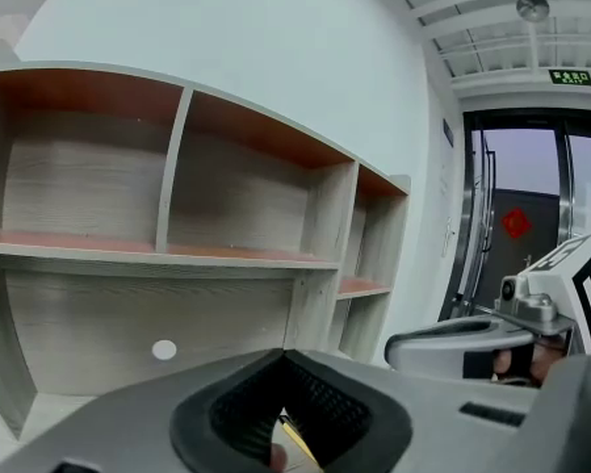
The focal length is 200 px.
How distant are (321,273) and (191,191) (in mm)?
304

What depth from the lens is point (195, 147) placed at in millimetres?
321

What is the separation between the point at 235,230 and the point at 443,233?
1.623 m

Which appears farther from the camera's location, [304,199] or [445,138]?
[445,138]

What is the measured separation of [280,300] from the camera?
18.46 inches

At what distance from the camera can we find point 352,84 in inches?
21.19

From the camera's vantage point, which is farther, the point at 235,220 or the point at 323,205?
the point at 323,205

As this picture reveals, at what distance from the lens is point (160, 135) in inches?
11.18

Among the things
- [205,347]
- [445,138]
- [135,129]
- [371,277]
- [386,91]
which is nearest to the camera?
[135,129]

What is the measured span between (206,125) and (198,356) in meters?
0.460

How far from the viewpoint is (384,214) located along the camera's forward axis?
583 millimetres

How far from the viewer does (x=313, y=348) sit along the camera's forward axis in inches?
15.70

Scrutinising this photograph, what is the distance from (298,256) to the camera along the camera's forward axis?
15.32 inches

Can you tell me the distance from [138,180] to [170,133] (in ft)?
0.324

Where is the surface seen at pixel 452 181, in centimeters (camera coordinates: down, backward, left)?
(-49.0, -145.5, -134.1)

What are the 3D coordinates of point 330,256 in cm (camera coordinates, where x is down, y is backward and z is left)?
(4.1, -40.0, -7.1)

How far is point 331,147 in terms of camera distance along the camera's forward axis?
340 mm

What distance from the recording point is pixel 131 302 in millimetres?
277

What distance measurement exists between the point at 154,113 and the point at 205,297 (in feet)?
1.119

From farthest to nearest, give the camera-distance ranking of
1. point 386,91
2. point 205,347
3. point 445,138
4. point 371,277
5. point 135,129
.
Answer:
point 445,138
point 386,91
point 371,277
point 205,347
point 135,129

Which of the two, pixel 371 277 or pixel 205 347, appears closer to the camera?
pixel 205 347

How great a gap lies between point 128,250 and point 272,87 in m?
0.425

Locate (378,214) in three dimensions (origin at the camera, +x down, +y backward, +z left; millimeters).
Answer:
(-70, -599, -260)
